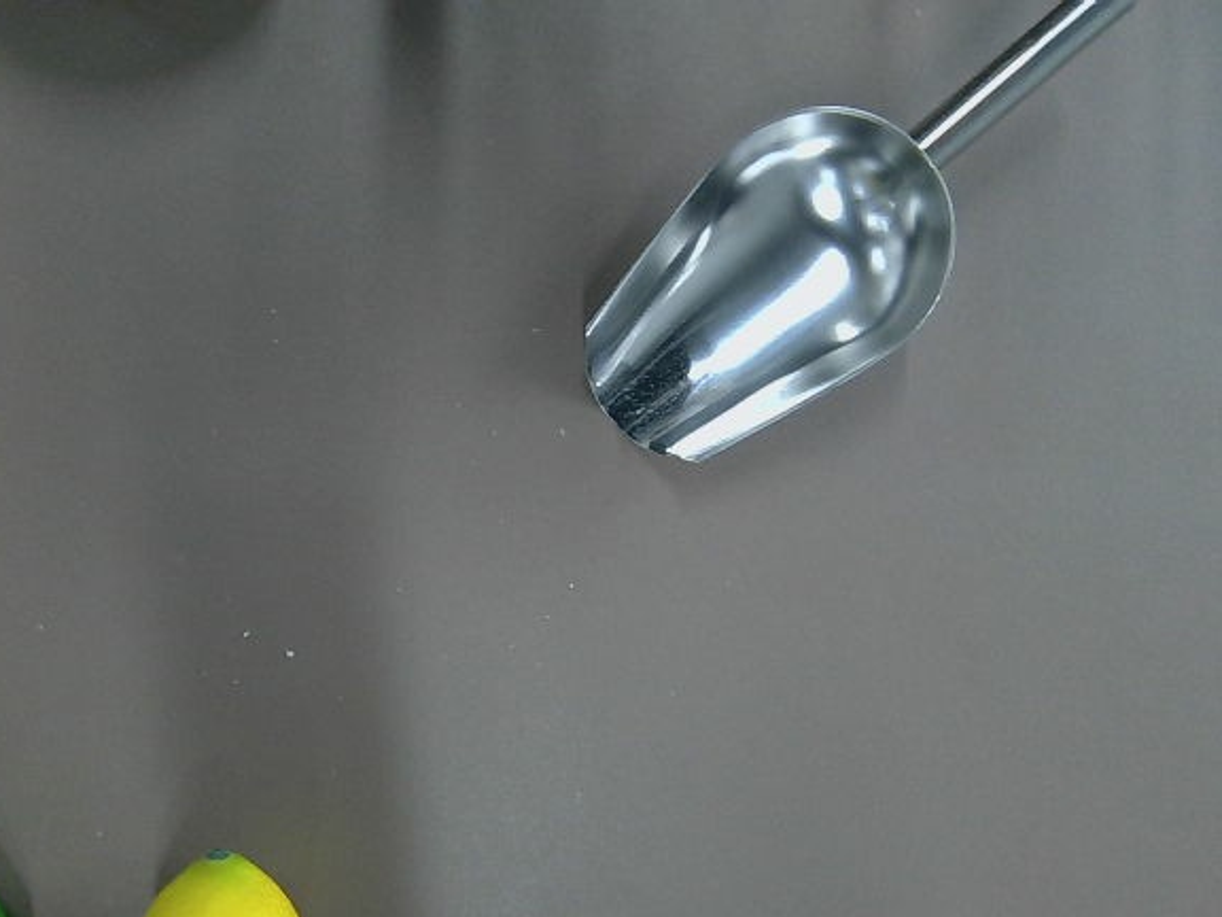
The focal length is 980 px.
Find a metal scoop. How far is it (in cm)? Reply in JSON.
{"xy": [773, 279], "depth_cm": 37.7}
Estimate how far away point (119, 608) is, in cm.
39.9
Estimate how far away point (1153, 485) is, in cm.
41.3
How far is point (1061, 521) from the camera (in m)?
0.41
